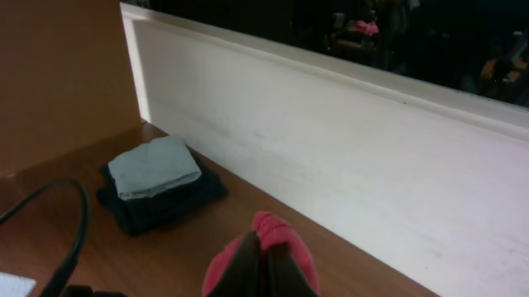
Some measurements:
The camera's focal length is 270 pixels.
How wide must the gripper open to fit around the grey garment seen at (157,167)? Roughly 19 cm
